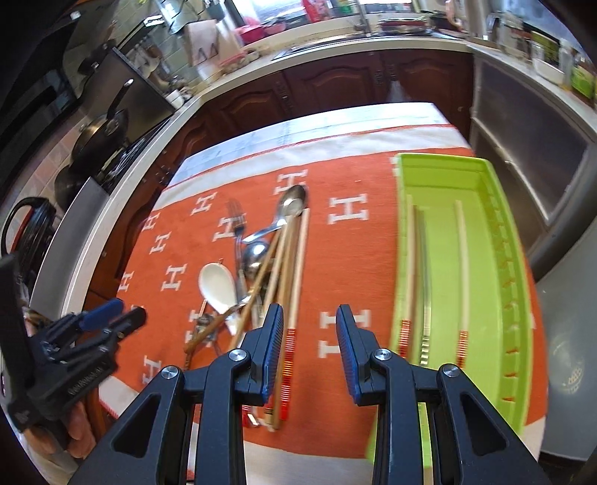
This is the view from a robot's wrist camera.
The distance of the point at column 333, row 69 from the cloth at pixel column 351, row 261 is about 30.9 inches.
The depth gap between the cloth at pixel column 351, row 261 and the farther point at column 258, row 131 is 9.7 inches.
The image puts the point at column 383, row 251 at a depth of 9.1 inches.
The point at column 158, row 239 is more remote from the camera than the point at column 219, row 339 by 5.8 inches.
